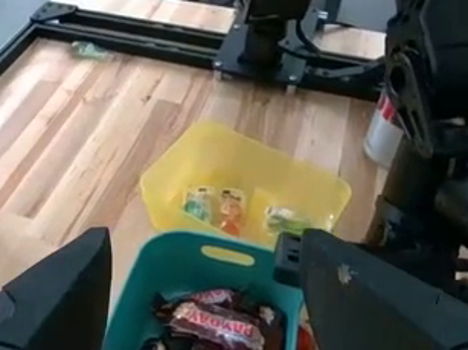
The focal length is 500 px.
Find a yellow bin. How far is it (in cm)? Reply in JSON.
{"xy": [215, 159], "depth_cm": 57.5}
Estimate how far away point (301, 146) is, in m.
0.628
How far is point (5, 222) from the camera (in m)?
0.553
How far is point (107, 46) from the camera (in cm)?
78.2
